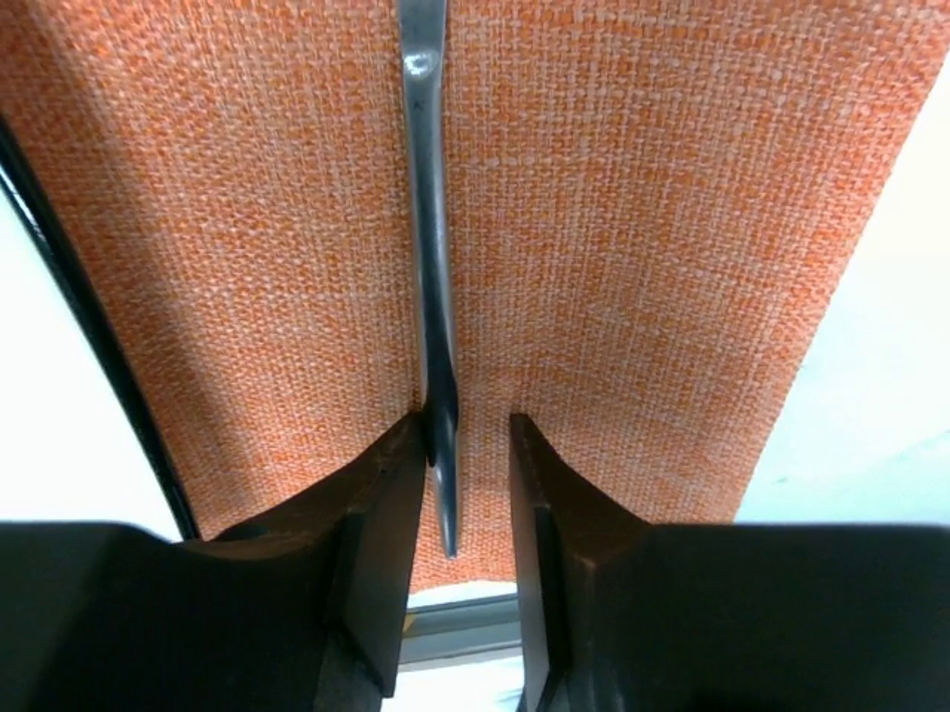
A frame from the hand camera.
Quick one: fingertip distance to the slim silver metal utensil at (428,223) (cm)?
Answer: 6.3
